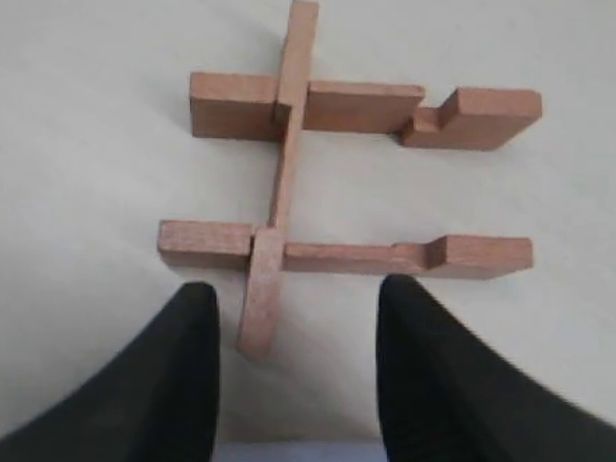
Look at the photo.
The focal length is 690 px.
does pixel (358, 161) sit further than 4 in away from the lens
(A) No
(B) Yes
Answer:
B
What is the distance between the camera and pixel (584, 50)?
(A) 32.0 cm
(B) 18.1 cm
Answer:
B
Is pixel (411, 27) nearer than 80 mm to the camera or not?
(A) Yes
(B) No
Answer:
B
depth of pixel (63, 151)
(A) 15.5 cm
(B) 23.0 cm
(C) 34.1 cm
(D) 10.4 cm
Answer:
A
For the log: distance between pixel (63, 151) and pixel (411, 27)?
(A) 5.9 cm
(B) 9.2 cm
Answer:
B
